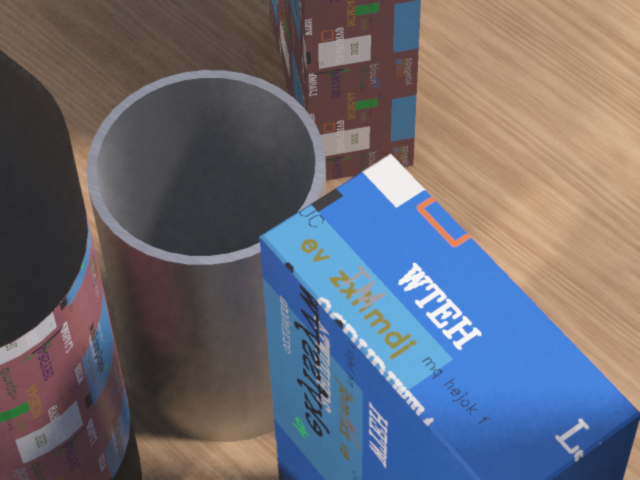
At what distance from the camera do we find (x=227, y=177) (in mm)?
613

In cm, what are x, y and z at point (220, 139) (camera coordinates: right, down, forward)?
(-3.2, -3.3, 59.5)

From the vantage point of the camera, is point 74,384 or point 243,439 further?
point 243,439

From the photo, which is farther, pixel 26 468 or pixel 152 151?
pixel 152 151

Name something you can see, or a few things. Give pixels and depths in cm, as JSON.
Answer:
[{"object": "mug", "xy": [199, 199], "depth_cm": 62.3}]

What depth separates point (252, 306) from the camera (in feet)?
1.822

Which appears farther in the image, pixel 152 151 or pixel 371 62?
pixel 371 62

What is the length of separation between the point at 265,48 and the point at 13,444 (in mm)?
252

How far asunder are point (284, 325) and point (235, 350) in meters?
0.104

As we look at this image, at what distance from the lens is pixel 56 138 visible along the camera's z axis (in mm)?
458

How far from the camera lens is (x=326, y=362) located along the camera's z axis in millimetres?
459

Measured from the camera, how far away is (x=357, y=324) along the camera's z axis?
0.435 metres

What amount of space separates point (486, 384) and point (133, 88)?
0.319 m

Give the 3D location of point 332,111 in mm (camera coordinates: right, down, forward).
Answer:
(4, -46, 649)

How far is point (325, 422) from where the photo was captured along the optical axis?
1.601 ft

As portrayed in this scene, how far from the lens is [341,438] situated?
48.4 cm

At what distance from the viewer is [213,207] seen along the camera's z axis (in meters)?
0.628

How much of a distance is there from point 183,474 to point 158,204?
0.301 ft
